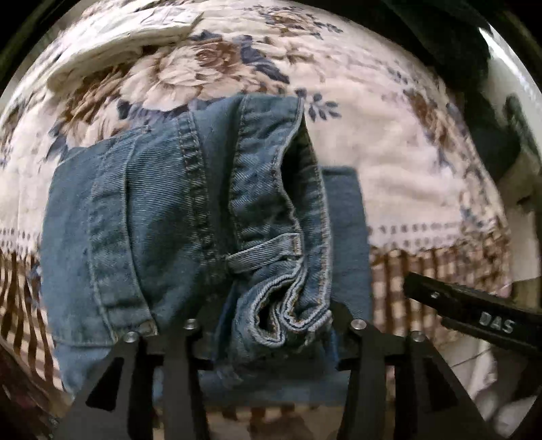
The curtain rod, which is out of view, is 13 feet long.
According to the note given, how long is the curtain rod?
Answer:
13 feet
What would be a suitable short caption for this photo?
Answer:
Folded denim on floral fabric beside a gripper
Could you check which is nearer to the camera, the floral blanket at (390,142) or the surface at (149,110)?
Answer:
the surface at (149,110)
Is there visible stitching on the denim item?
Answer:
Yes
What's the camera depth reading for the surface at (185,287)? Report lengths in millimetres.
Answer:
115 mm
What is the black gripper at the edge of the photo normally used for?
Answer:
Grasping and picking up objects
